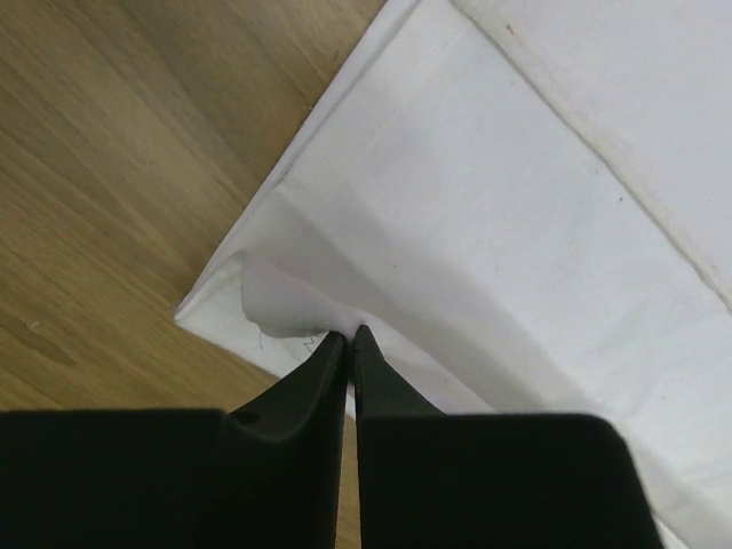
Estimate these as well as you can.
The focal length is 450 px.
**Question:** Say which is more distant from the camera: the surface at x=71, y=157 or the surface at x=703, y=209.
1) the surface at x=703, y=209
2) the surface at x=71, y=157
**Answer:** 1) the surface at x=703, y=209

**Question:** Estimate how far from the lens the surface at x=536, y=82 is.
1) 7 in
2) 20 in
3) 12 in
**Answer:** 1) 7 in

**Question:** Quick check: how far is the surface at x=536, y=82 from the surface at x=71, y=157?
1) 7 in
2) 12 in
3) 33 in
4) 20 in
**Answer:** 1) 7 in

